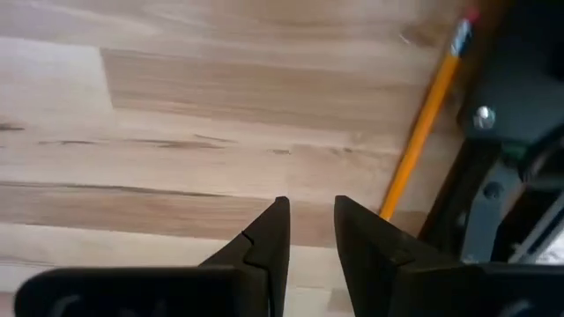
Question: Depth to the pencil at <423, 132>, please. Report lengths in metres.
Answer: 0.159 metres

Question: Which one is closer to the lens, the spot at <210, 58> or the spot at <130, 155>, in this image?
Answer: the spot at <210, 58>

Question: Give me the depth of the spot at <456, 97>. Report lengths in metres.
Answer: 0.148 metres

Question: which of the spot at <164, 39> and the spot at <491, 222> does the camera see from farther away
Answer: the spot at <491, 222>

